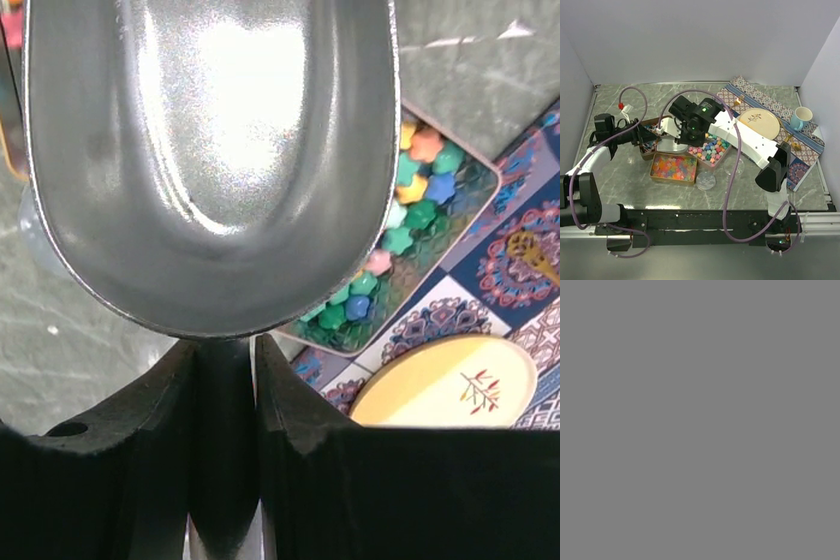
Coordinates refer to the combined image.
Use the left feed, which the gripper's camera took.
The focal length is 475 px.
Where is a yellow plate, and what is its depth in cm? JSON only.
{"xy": [446, 384], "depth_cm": 47.4}
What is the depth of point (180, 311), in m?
0.111
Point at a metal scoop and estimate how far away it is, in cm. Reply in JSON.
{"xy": [213, 156], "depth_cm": 12.5}
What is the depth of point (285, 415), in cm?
8.2
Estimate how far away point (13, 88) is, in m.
0.257
